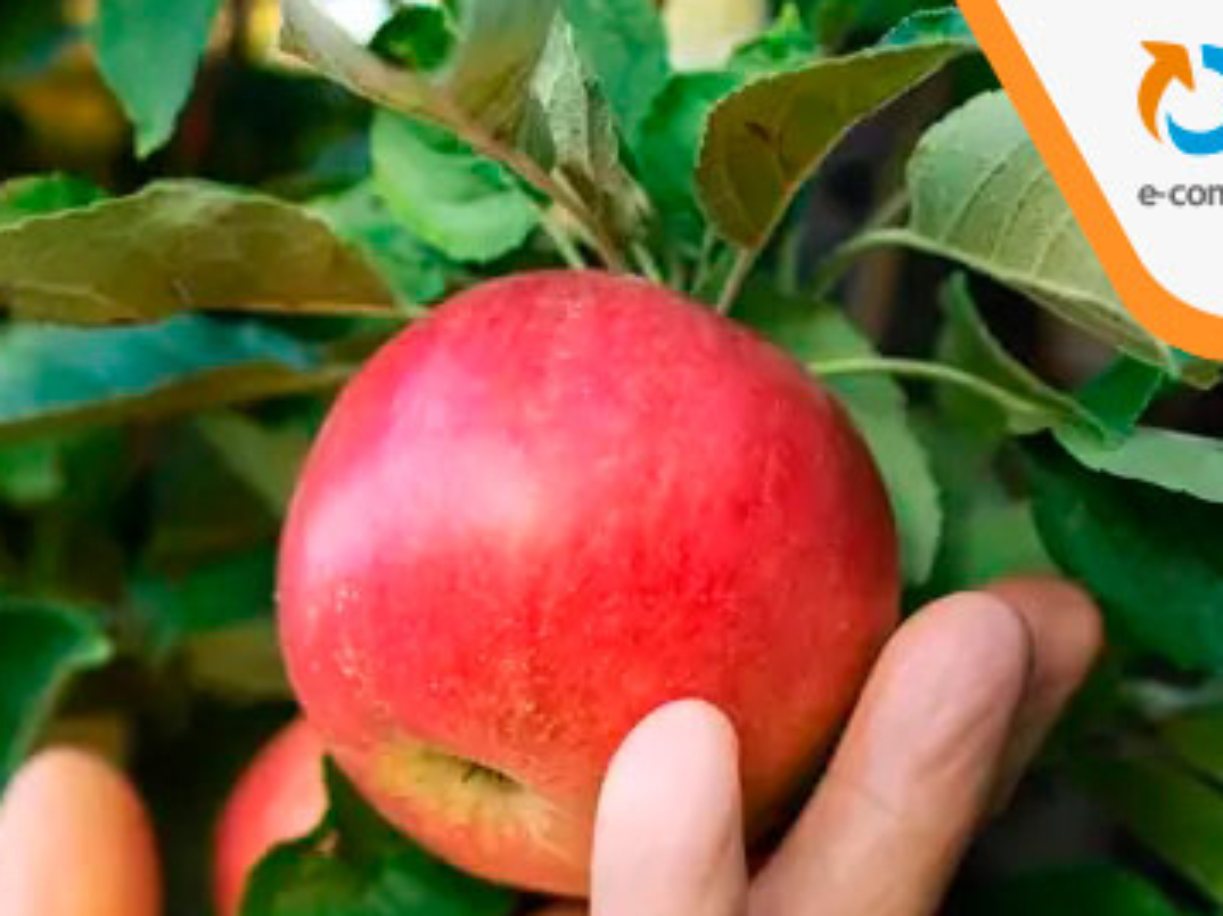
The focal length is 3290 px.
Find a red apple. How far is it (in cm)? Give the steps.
Location: (575, 565)
Edges: (295, 688), (855, 435)
Size in pixels = √((855 - 295)² + (688 - 435)²) = 614 px
True size ≈ 7.5 cm
Distance = focal length · true size / size in pixels = 3290 · 7.5 / 614 = 40.2 cm
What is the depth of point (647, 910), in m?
0.393
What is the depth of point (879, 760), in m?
0.407
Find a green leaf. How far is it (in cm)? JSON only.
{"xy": [145, 261], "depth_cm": 42.7}
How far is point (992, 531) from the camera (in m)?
0.454
